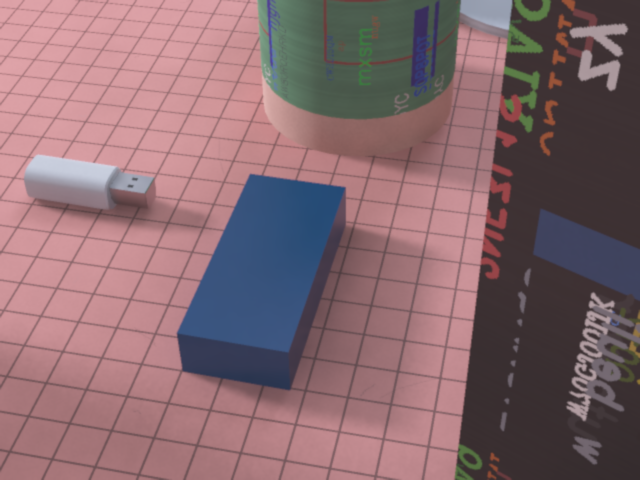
Q1. Determine the distance from the block at (264, 282) to the plug at (87, 184). No need to be exact.
A1. ~3 inches

Q2. Does point (547, 50) appear deeper in the image than point (380, 26)?
A2. No

Q3. Which lies at a shorter distance from the camera: point (585, 97) or the block at (264, 282)?
A3. Point (585, 97)

Q4. Estimate how far point (501, 47) lies from point (441, 204) in the physical scene. No need to be exact.
A4. ~4 inches

Q5. Let me know the depth of the plug at (87, 184). No need to be exact.
A5. ~13 inches

Q6. Tell me if point (465, 288) is beyond 23 inches from the camera.
A6. No

Q7. how far is it point (585, 97) to point (498, 325)
No need to be exact.
A7. ~2 inches

Q8. Report the depth value at point (501, 47). No need to be exact.
A8. ~16 inches

